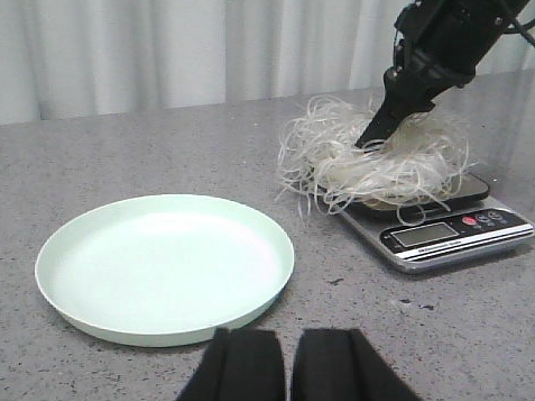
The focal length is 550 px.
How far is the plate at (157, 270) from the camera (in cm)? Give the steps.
Physical span ≈ 17.6 cm
Opposite edges: (35, 270), (291, 270)
Apparent span = 291 − 35 = 256 px
Distance from the camera = focal length × physical span / apparent span = 550 × 17.6 / 256 = 37.8 cm
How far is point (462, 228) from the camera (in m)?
0.461
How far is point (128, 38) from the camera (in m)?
0.703
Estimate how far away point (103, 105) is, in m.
0.714
